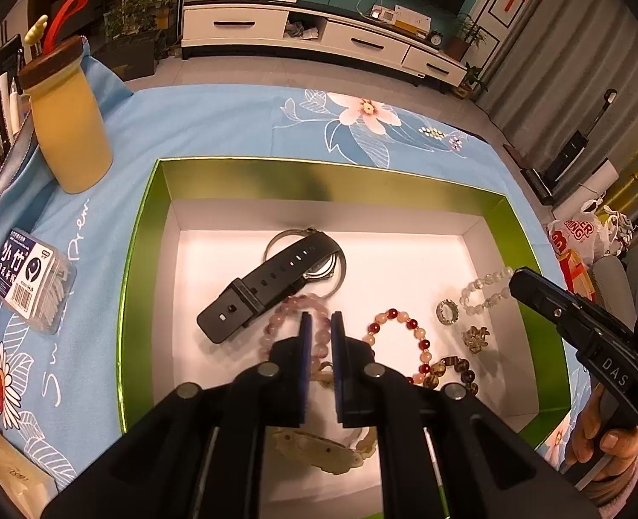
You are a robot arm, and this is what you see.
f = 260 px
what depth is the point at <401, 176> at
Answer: Around 158 mm.
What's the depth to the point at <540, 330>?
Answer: Around 153 mm.
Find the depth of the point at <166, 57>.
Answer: Around 1047 mm.
